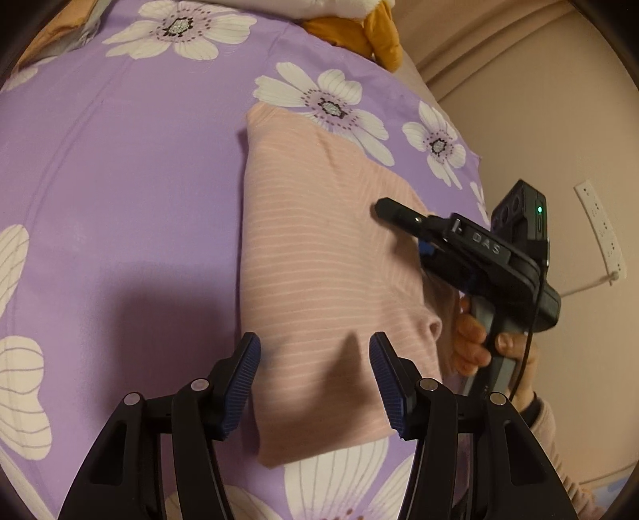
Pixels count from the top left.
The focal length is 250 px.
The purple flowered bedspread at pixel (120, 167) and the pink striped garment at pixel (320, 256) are 6.0 inches apart.
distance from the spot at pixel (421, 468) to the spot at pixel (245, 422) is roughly 4.2 inches
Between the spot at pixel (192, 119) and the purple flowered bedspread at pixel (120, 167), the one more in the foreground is the purple flowered bedspread at pixel (120, 167).
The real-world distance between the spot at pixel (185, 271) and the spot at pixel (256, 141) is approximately 4.3 inches.
